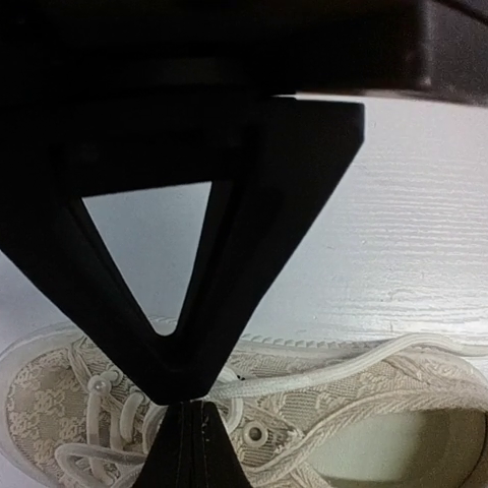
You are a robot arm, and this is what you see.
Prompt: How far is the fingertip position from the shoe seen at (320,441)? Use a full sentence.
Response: Distance from the claw tips to the shoe seen at (320,441) is estimated at 1.5 inches.

